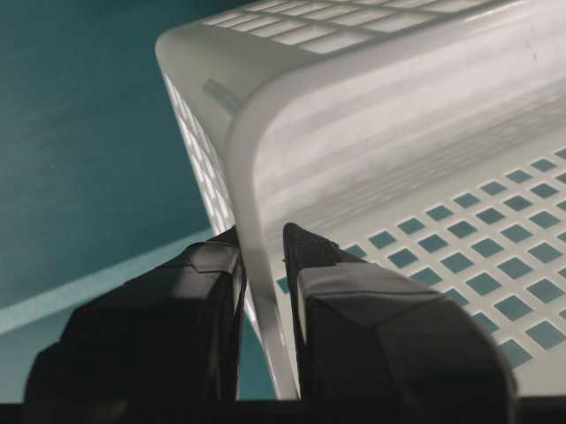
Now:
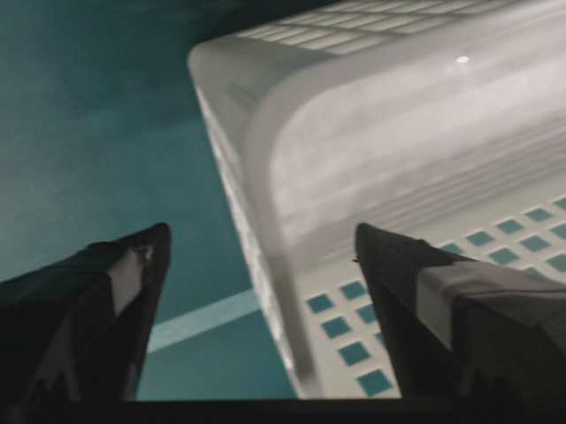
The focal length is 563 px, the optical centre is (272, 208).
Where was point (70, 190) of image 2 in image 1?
[73, 137]
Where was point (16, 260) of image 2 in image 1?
[29, 195]
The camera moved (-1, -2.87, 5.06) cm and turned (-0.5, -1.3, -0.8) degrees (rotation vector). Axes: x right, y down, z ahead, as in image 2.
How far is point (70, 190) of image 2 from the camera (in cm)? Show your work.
Match in image 1: (73, 137)
Lens distortion: small
With the camera's turn undone = (73, 137) rotated by (0.5, 1.3, 0.8) degrees = (88, 130)
Disparity in y = 130 - 190 = -60 px
Pixels from centre = 130 - 208 = -78 px
Depth = (focal length · move down - pixels from centre · move ahead) / disparity = (563 · (-2.87) - (-78) · 5.06) / (-60) = (-1615.81 - (-394.68)) / (-60) = -1221.13 / (-60) = 20.4 cm
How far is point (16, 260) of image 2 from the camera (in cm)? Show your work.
Match in image 1: (29, 195)
Lens distortion: small
With the camera's turn undone = (29, 195) rotated by (0.5, 1.3, 0.8) degrees = (44, 187)
Disparity in y = 187 - 260 = -73 px
Pixels from centre = 187 - 208 = -21 px
Depth = (focal length · move down - pixels from centre · move ahead) / disparity = (563 · (-2.87) - (-21) · 5.06) / (-73) = (-1615.81 - (-106.26)) / (-73) = -1509.55 / (-73) = 20.7 cm
